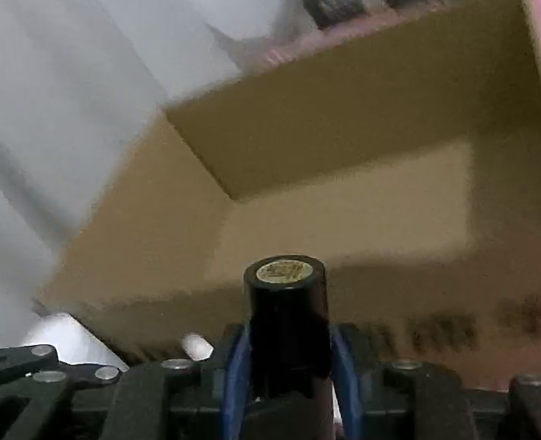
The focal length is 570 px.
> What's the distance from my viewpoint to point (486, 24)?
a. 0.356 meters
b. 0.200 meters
a. 0.356 meters
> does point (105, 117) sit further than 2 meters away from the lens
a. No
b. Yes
a. No
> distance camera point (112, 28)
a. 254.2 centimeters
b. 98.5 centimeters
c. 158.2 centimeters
c. 158.2 centimeters
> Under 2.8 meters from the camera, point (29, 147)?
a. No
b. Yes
b. Yes
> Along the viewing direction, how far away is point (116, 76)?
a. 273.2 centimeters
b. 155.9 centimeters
b. 155.9 centimeters
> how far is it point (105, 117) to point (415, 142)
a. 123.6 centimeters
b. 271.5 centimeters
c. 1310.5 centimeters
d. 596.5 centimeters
a. 123.6 centimeters
